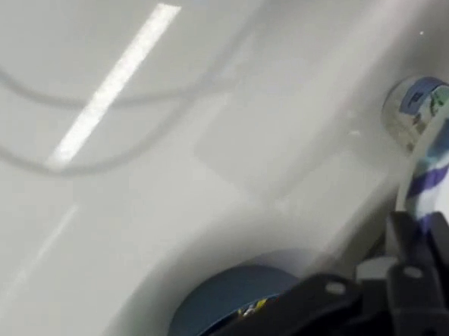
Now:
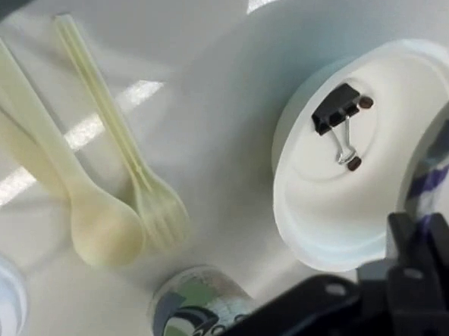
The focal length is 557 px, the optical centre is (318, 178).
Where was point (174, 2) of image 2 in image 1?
out of view
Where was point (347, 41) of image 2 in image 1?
out of view
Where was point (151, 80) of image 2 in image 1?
out of view
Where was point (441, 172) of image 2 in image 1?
moved
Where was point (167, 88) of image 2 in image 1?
out of view
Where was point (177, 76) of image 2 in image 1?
out of view
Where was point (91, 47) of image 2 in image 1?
out of view
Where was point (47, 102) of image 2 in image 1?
out of view
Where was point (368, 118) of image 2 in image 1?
out of view
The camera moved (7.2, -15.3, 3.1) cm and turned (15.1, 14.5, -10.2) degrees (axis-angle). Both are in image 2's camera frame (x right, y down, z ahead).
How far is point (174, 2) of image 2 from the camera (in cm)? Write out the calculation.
Same point in image 1: out of view, so can't triangulate
Estimated depth ~ 28.2 cm
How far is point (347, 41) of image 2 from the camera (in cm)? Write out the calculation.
Same point in image 1: out of view, so can't triangulate
Estimated depth ~ 35.3 cm
